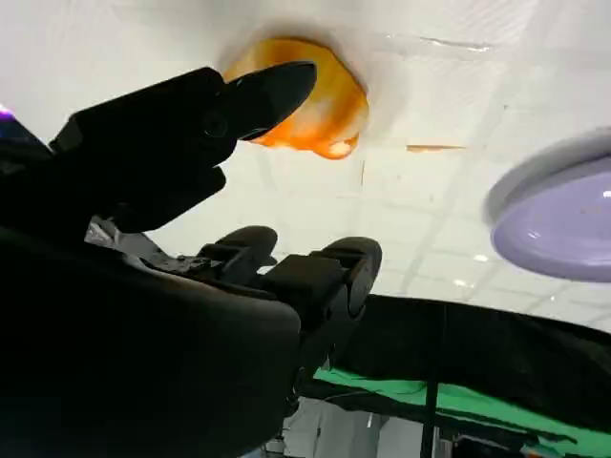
### Depth of point (249, 30) from the viewer (cm)? Round it.
Close to 23 centimeters.

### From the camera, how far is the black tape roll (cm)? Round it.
I can't find the black tape roll in this picture.

### Point to a plate, then give the depth in cm.
(564, 220), 33 centimeters

